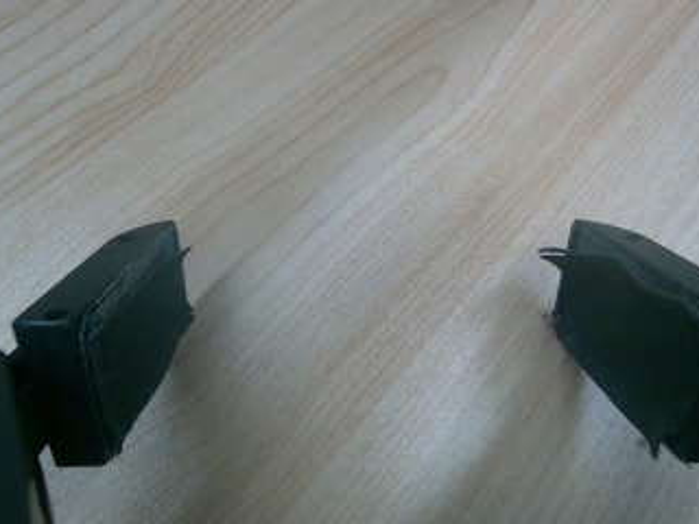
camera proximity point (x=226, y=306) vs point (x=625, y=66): point (x=226, y=306)
